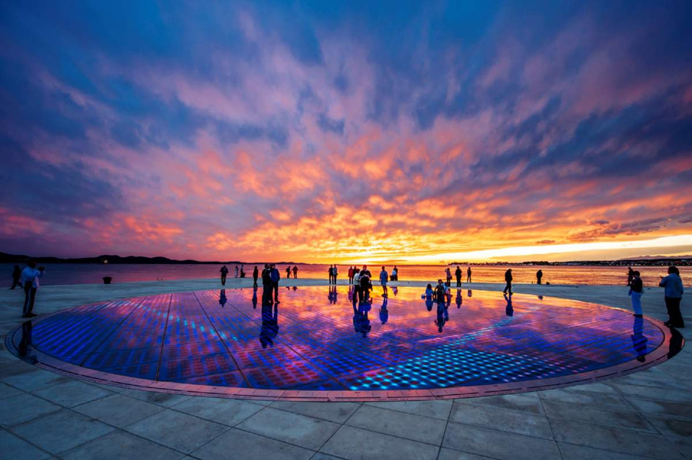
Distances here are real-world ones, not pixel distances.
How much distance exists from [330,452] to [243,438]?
3.57 ft

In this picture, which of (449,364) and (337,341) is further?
(337,341)

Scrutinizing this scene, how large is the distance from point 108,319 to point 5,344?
3518 mm

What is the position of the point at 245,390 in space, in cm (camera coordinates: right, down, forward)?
(-167, 266, 491)

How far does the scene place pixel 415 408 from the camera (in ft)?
13.9

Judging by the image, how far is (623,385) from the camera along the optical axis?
16.5 feet

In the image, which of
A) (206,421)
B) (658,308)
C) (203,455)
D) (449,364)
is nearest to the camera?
(203,455)

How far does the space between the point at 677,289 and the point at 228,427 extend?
521 inches

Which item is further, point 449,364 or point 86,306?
point 86,306

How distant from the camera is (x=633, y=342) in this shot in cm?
792

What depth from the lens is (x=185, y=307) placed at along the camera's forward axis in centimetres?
1377

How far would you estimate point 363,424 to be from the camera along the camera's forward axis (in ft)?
12.4

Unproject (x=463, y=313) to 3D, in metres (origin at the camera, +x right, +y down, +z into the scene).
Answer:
(5.07, 3.61, 12.79)

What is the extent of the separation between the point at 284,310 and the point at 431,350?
777 cm

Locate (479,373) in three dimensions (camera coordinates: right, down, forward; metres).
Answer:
(2.60, 2.81, 5.76)

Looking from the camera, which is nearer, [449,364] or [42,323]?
[449,364]

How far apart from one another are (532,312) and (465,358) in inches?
314

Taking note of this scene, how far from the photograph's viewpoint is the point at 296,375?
5.70 metres

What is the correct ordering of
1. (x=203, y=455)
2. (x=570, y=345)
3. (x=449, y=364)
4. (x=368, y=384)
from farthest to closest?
(x=570, y=345) → (x=449, y=364) → (x=368, y=384) → (x=203, y=455)

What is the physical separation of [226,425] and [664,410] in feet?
19.6

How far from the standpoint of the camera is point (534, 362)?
640 cm

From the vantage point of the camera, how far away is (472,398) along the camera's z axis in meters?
4.59

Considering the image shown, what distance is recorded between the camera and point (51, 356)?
259 inches
